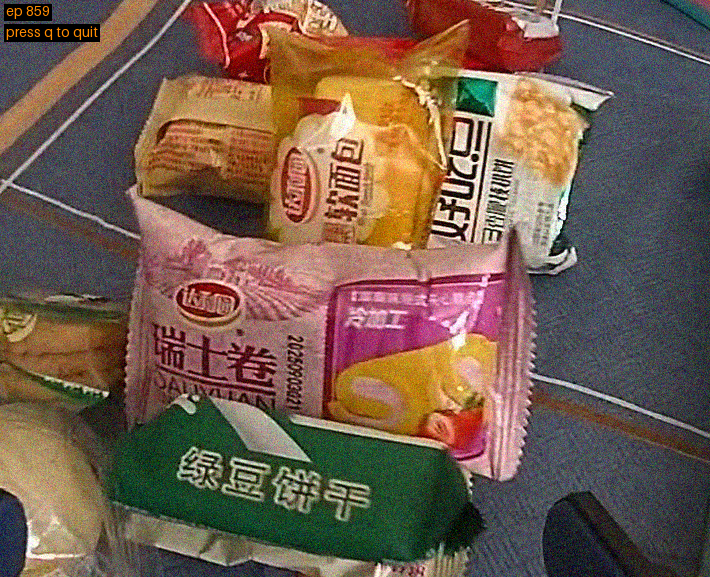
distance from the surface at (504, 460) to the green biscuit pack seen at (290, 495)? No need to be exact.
It comes to 0.07 metres.
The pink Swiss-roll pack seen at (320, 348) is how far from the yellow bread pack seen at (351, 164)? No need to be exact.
I'd say 0.06 metres.
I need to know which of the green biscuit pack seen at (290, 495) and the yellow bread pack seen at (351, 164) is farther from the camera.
I'd go with the yellow bread pack.
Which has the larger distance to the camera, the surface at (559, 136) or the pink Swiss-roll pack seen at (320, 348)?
the surface at (559, 136)
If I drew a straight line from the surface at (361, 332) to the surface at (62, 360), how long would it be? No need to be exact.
Close to 0.08 metres.
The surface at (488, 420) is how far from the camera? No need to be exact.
The depth is 0.15 metres.
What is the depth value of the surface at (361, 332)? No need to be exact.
The camera is 0.13 metres from the surface at (361, 332).
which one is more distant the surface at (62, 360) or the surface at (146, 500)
The surface at (62, 360).
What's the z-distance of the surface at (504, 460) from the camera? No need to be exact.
It's 0.16 metres away.
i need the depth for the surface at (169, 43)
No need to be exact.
About 0.31 metres.
